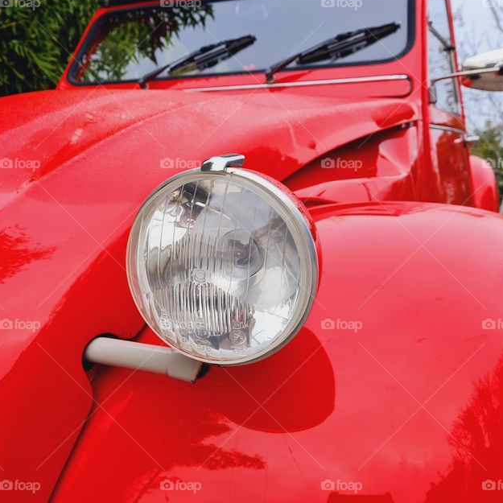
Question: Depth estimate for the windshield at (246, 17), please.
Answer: 297.1 cm

